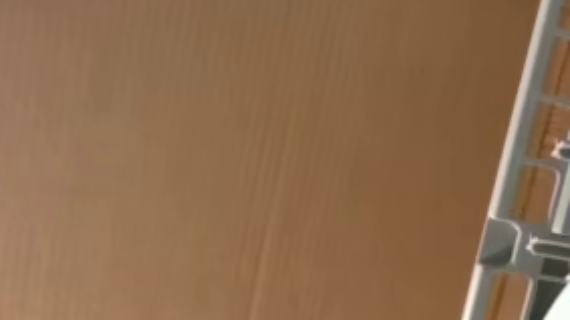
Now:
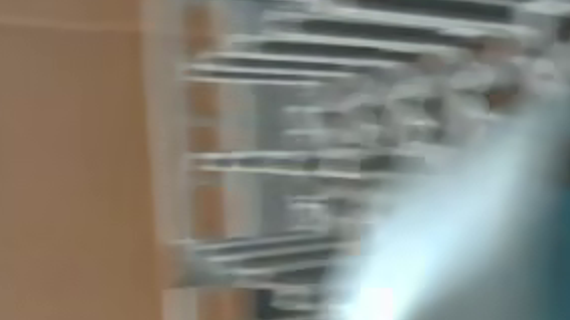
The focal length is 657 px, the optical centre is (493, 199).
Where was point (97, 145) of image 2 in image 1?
[412, 83]
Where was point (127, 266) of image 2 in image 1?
[402, 206]
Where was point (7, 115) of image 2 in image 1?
[347, 35]
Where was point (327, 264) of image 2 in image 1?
out of view
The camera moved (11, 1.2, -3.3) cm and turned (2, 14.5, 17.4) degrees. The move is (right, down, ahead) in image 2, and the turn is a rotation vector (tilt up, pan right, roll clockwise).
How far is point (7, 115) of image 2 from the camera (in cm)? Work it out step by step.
In image 1: (347, 35)
Lens distortion: too large to triangulate
Estimated depth ≈ 51.8 cm
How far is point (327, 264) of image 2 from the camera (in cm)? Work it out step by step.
In image 1: out of view, so can't triangulate
Estimated depth ≈ 46.2 cm
